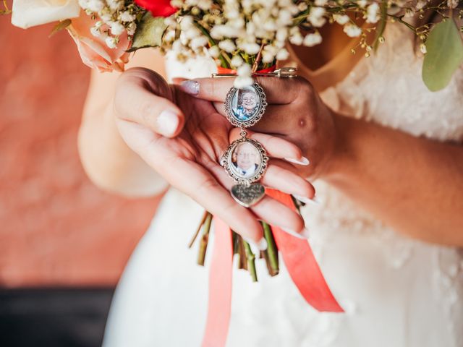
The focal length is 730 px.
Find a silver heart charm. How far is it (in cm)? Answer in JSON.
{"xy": [248, 194], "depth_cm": 42.2}
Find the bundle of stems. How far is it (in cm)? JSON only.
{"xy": [241, 246], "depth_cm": 51.3}
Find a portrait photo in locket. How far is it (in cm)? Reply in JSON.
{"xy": [245, 105], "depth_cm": 43.2}
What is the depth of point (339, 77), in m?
0.569
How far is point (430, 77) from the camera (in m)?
0.413
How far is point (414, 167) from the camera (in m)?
0.552
